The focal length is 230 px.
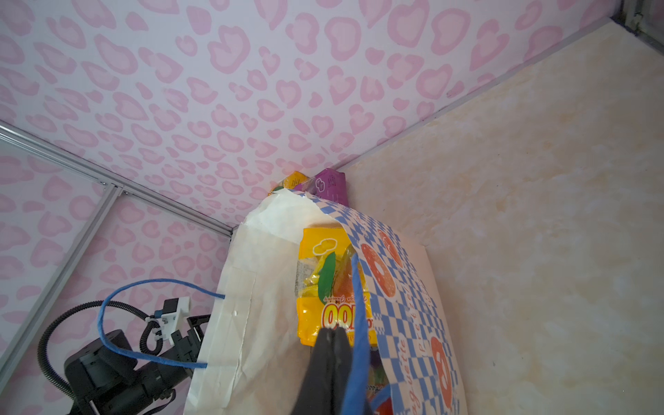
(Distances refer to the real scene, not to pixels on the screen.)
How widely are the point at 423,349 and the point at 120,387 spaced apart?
45.3 centimetres

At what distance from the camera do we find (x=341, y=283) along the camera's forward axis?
0.916 ft

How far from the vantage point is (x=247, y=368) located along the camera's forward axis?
0.297 meters

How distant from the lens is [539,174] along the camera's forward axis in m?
0.357

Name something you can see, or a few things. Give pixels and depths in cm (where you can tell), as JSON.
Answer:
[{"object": "blue cord handle", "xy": [359, 323]}, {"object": "yellow packet", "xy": [320, 287], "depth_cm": 27.6}]

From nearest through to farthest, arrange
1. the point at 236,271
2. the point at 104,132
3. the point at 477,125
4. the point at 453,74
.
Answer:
the point at 236,271 < the point at 477,125 < the point at 453,74 < the point at 104,132

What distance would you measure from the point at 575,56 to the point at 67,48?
0.958 m

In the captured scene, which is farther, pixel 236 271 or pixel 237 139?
pixel 237 139

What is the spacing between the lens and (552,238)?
1.038 feet

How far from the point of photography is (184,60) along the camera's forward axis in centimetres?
48.3

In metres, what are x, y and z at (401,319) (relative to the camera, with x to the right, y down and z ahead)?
(0.055, 0.080, 0.179)

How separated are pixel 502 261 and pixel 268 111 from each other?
1.814 feet

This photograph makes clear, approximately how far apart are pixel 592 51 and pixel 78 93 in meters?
1.034

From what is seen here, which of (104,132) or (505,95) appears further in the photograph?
(104,132)

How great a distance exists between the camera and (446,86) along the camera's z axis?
20.03 inches

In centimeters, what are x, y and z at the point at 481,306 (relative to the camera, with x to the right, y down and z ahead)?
(21.9, 13.3, 33.4)

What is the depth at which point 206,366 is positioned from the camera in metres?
0.271

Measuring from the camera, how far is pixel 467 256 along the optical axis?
1.223 ft
